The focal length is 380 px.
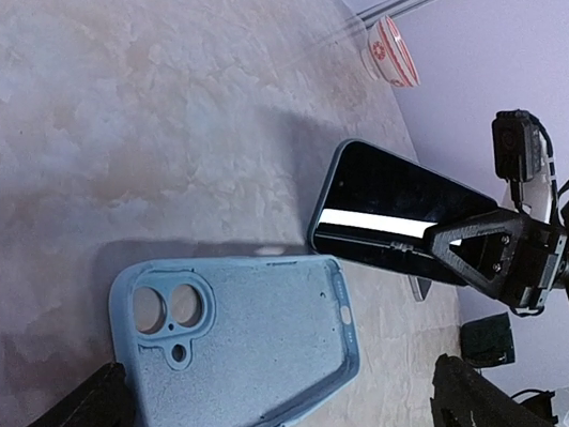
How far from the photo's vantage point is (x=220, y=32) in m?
0.209

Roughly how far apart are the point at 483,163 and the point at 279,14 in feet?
1.703

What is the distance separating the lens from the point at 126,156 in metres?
0.130

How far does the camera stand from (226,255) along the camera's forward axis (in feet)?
0.531

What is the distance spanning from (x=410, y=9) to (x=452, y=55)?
5.00 inches

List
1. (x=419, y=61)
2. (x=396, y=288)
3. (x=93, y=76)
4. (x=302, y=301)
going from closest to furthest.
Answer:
(x=93, y=76), (x=302, y=301), (x=396, y=288), (x=419, y=61)

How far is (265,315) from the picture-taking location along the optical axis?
0.165 meters

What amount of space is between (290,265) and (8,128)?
142 mm

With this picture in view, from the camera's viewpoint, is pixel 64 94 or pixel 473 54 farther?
pixel 473 54

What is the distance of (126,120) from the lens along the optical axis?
134 mm

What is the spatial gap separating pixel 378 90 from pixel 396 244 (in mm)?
356

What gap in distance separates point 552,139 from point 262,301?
0.666m

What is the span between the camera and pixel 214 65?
0.635 feet

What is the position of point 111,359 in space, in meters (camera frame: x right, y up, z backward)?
(-0.053, -0.046, -0.103)

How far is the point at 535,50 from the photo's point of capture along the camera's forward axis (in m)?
0.553

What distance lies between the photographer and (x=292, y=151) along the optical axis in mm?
241

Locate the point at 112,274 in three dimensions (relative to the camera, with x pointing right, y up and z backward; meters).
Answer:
(-0.056, -0.020, -0.113)

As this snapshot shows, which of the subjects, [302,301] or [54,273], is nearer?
[54,273]

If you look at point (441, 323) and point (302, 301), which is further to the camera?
point (441, 323)

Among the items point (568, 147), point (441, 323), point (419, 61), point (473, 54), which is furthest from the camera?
point (419, 61)

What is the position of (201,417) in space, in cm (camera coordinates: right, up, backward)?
(-2.9, -7.3, -11.9)

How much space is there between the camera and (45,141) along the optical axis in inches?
4.04

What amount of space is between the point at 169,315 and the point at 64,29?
0.375 feet
